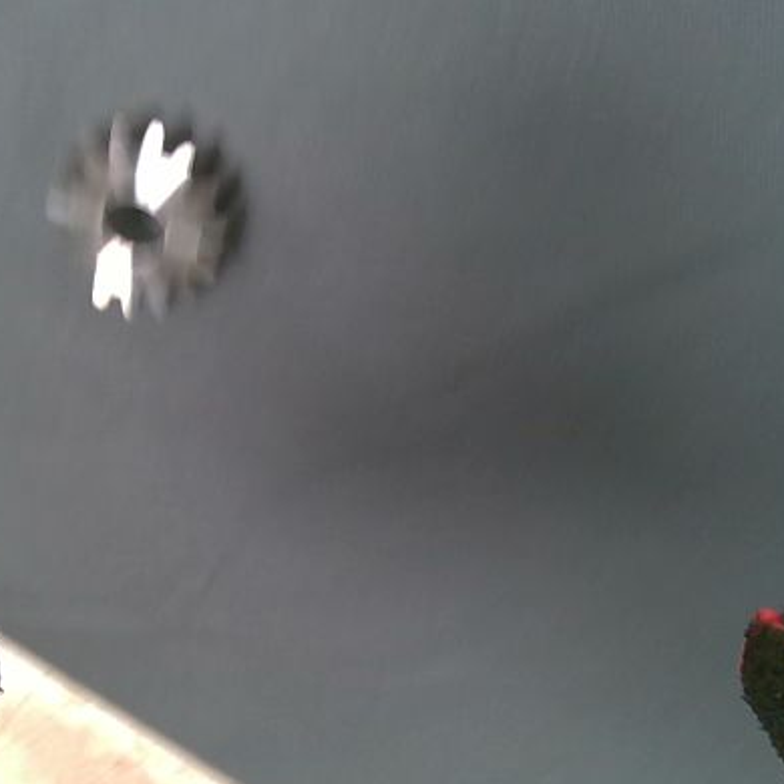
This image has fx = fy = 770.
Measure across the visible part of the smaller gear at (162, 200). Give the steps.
Actual size: about 4.4 cm
Edges: (80, 255), (223, 160)
Size in pixels = sqrt((223 - 80)^2 + (255 - 160)^2) = 172 px
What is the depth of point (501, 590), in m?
0.251
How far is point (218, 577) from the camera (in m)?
0.268
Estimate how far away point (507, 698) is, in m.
0.278
